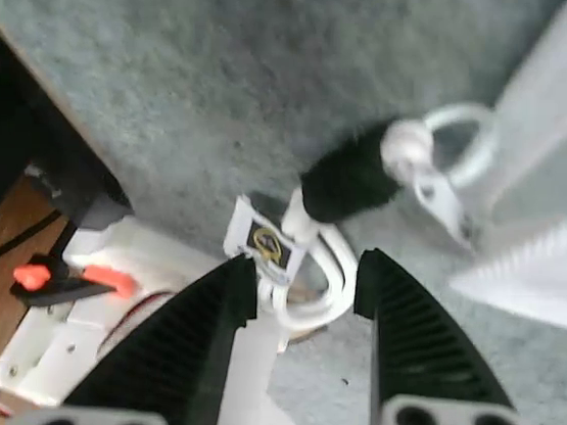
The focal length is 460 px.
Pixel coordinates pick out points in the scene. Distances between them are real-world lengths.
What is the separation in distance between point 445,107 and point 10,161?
13.8 cm

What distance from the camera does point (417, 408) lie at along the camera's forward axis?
7.7 centimetres

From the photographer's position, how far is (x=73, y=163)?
6.75 inches

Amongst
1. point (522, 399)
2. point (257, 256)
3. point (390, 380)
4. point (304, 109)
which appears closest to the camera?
point (390, 380)

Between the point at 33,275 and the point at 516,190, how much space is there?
0.641 feet

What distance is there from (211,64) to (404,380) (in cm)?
8.0

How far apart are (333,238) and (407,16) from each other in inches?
3.16

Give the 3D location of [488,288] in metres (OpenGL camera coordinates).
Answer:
(0.064, -0.024, -0.145)

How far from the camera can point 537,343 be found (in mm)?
175

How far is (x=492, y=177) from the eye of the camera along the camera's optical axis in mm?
111

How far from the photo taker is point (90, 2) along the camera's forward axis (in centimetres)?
10.5

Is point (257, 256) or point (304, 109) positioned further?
point (257, 256)

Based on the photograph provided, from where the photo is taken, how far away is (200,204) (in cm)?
16.8

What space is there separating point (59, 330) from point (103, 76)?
142 millimetres

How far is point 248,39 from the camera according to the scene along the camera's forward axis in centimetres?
10.0

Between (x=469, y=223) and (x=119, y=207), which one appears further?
(x=119, y=207)

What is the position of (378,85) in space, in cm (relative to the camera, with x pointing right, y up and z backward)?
(2.1, 2.7, -10.0)

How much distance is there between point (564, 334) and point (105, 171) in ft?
0.569

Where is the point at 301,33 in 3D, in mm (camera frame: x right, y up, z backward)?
(4, 37, -95)

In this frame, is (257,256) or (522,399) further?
(522,399)

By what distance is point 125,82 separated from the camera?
0.124 meters

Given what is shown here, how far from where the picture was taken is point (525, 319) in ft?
0.538

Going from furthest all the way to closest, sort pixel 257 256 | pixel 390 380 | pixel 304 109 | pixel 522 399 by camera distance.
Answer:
pixel 522 399 > pixel 257 256 > pixel 304 109 > pixel 390 380
